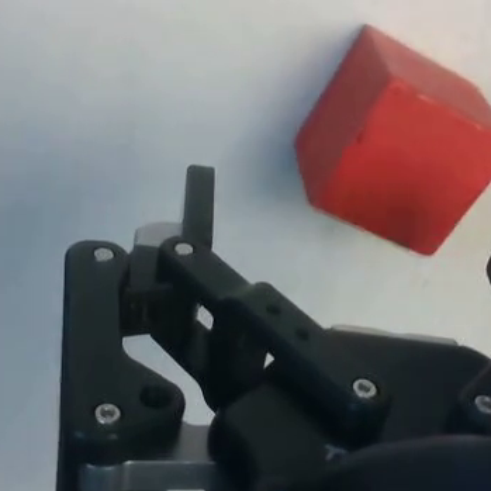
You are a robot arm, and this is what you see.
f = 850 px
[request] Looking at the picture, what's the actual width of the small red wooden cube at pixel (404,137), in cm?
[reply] 6.7cm
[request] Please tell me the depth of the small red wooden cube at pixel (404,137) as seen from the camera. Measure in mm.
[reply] 265mm
